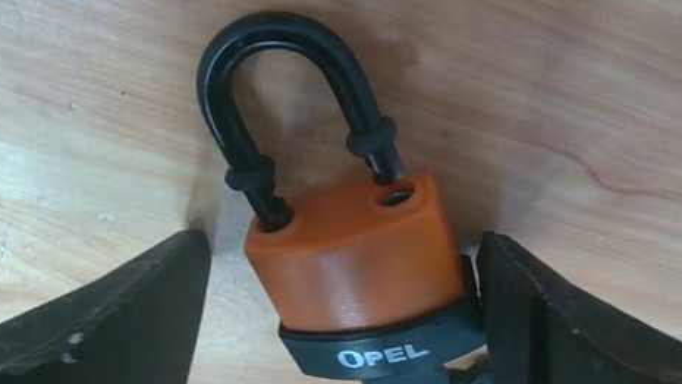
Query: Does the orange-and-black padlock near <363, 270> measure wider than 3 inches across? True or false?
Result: false
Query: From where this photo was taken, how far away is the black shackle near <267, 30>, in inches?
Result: roughly 4.4 inches
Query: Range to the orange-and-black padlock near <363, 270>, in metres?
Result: roughly 0.128 metres
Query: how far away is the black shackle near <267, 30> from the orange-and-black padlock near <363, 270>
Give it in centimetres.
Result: roughly 5.1 centimetres
